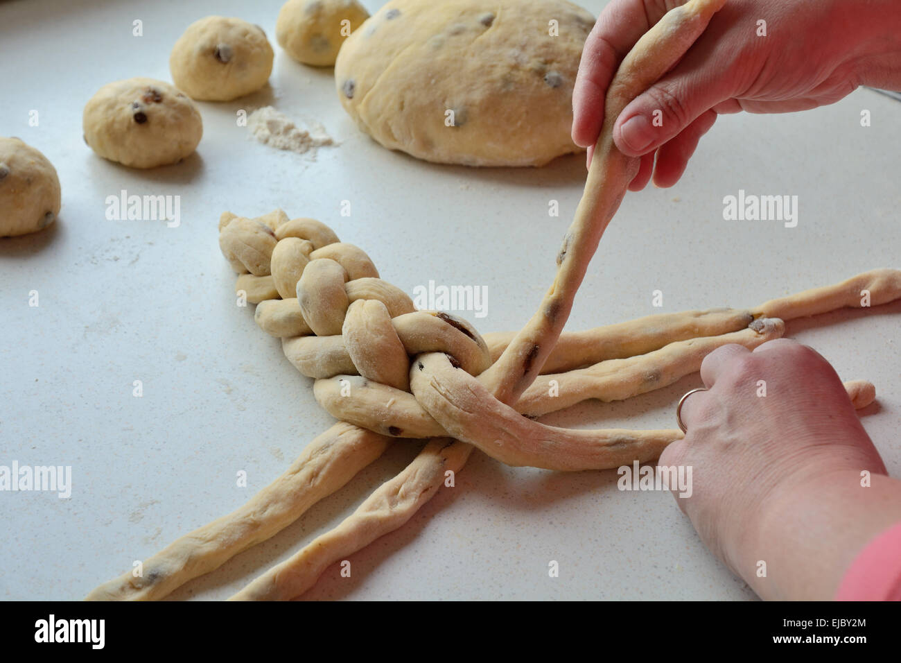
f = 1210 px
How far should the jaws open to grab the round dough ball near column 141, row 123?
7 cm
How long is the pile of flour near column 287, row 132 in reality?
6 cm
What's the camera depth reading for the round dough ball near column 141, row 123?
71 cm
How far from the camera would you say the pile of flour near column 287, row 132 is?
76 cm
